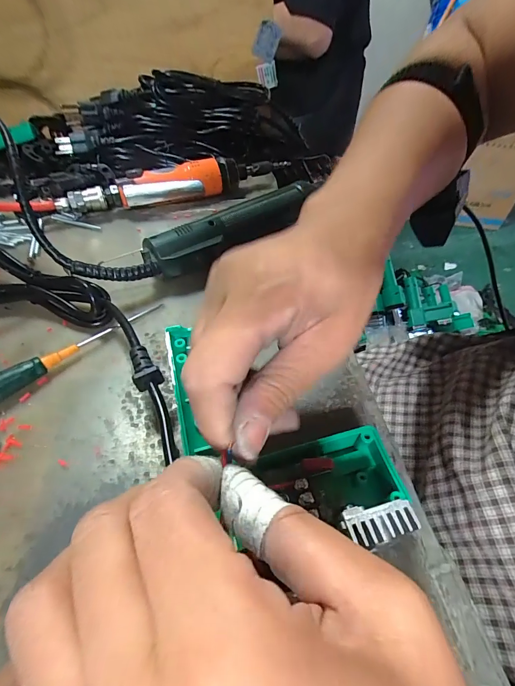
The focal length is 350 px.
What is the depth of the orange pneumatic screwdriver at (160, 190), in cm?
40.9
